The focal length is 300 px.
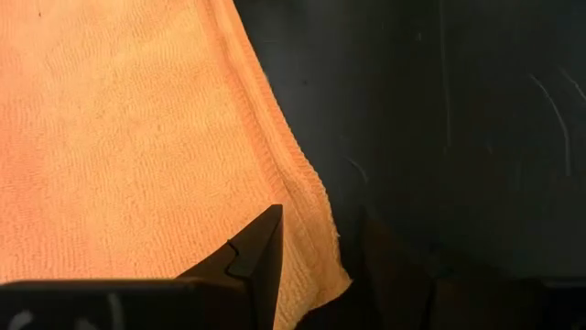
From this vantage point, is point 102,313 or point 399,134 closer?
point 102,313

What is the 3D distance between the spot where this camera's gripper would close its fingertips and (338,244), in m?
0.013

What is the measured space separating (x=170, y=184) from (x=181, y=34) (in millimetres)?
71

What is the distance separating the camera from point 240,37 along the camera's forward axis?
139 mm

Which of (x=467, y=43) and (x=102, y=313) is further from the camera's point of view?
(x=467, y=43)

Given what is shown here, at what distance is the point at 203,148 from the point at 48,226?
0.255 feet

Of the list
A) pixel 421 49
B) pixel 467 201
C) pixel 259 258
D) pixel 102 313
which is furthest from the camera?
pixel 421 49

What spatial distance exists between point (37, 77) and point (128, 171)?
0.075 metres

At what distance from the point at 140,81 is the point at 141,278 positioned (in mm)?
87

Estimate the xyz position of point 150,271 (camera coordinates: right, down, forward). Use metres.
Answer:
(-0.059, 0.042, 0.119)

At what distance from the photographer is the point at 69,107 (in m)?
0.140

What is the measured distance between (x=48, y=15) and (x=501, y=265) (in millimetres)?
235

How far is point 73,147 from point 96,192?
1.02 inches

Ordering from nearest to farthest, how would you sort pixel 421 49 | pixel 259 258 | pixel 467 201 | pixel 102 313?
pixel 102 313 < pixel 259 258 < pixel 467 201 < pixel 421 49

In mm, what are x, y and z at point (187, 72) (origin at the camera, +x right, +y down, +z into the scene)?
(-49, -43, 134)

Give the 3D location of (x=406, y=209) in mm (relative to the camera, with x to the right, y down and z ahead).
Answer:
(43, 16, 116)

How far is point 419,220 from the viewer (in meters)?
0.114

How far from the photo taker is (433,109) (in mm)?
126

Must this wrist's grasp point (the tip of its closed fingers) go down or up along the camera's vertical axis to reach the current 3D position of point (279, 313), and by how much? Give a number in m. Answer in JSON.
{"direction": "down", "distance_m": 0.033}

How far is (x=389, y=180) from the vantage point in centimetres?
12.0

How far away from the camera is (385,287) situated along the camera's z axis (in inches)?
3.28

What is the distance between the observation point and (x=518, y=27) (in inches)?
5.17

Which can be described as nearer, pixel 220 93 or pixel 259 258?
pixel 259 258

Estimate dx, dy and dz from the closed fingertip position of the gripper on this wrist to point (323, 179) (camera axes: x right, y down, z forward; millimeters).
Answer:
(2, -15, 14)

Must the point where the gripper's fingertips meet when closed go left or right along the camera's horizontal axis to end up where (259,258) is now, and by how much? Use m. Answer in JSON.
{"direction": "left", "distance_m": 0.018}

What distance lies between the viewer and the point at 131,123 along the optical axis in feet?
0.435

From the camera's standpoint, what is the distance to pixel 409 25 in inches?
5.50
